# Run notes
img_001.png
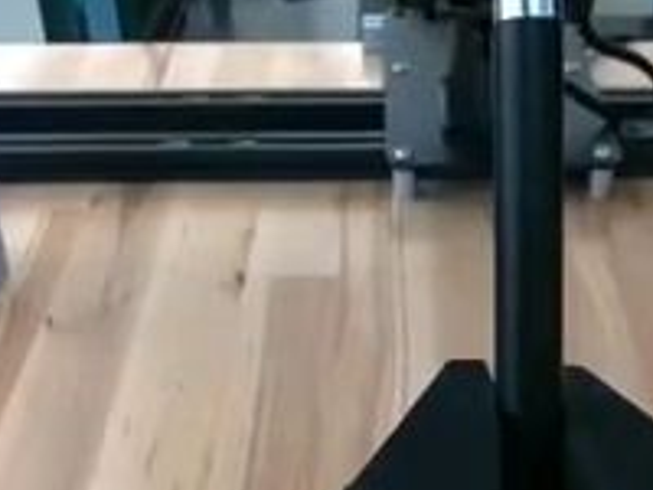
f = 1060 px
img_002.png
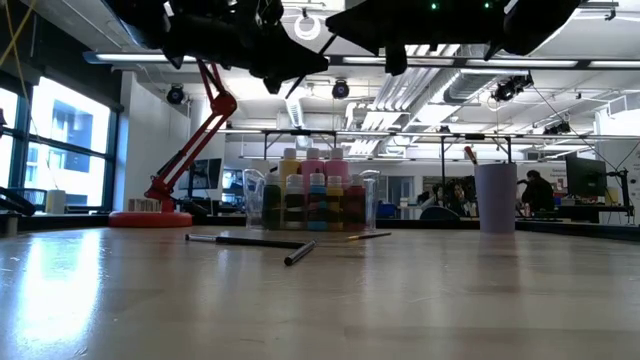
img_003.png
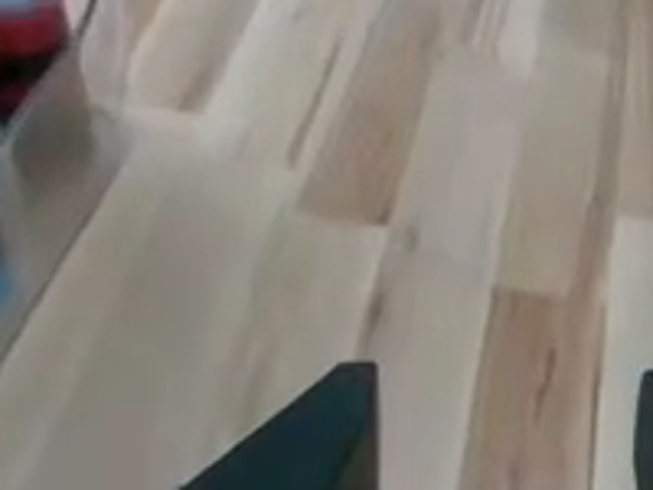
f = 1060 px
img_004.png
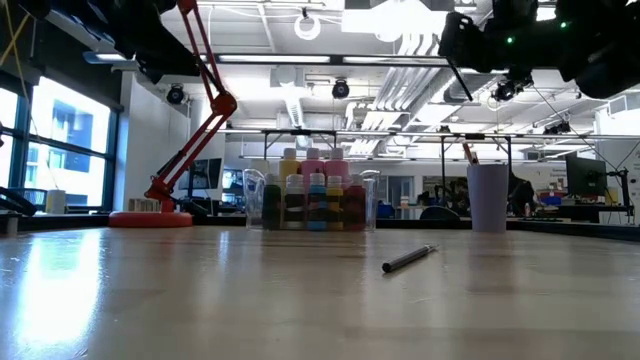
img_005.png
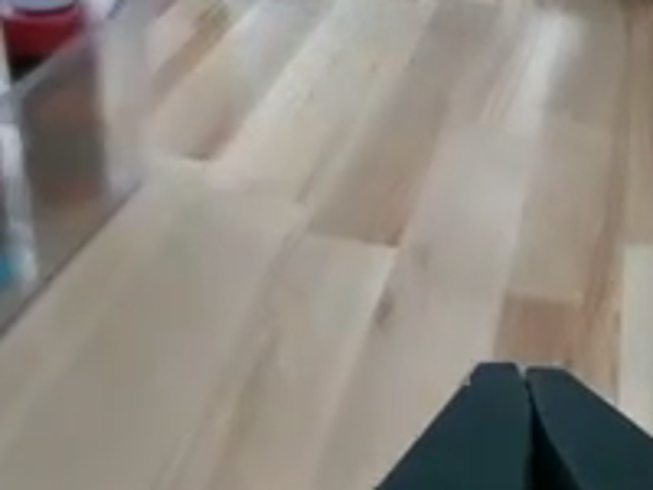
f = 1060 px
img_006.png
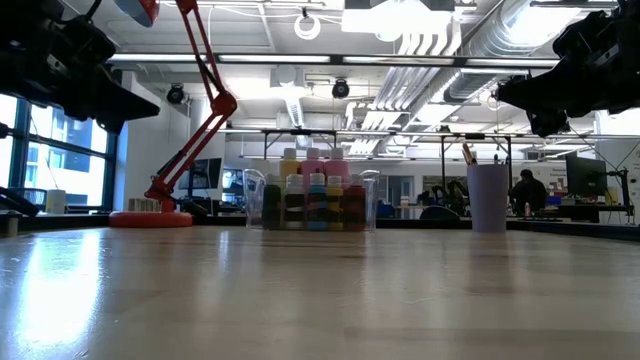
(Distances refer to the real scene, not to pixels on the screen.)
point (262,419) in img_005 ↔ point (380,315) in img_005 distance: 68 mm
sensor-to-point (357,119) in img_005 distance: 509 mm
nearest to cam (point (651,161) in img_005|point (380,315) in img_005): point (380,315) in img_005
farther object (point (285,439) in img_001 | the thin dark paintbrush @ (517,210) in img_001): point (285,439) in img_001
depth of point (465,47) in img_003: 495 mm
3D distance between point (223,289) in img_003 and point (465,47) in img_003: 179 mm
